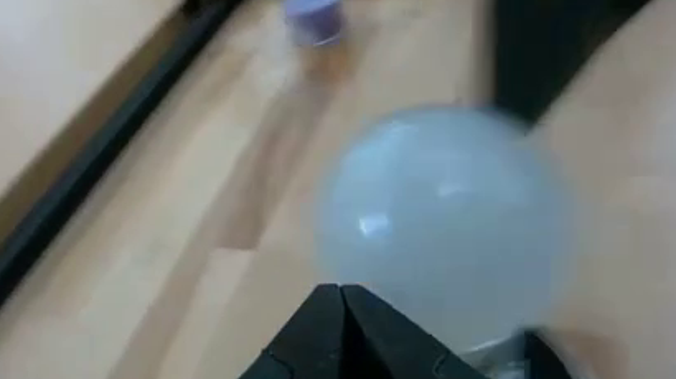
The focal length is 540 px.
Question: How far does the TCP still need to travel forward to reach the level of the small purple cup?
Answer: 36.7 centimeters.

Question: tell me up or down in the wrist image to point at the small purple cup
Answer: Up.

